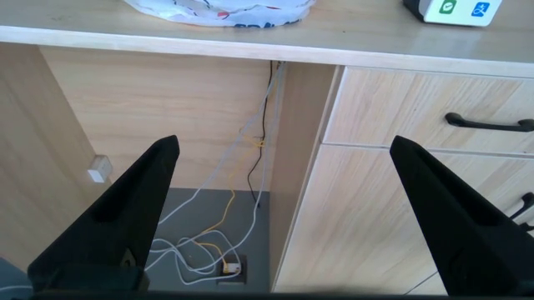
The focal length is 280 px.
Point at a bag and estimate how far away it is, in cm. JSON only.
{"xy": [260, 13], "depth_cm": 33.2}
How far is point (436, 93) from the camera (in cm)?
35.9
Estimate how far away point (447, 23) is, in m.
0.40
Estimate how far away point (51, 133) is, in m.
0.89
